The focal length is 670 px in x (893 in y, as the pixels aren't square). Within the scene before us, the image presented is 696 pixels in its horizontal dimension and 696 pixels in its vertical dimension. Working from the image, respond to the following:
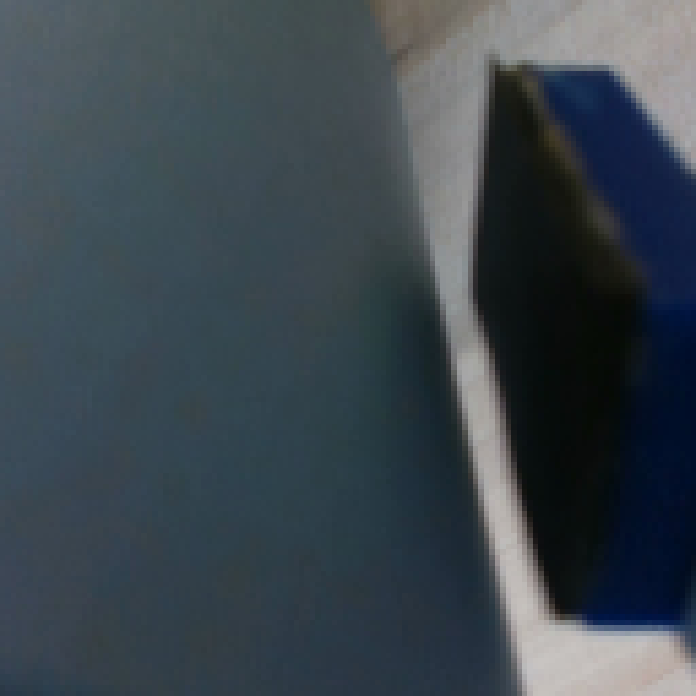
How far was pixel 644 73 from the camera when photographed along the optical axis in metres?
0.132

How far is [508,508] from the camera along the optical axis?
0.158m

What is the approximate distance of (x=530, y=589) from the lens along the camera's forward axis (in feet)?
0.551

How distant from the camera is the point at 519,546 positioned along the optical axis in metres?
0.163

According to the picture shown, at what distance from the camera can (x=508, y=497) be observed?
0.515ft

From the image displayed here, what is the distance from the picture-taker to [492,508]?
15.7 centimetres
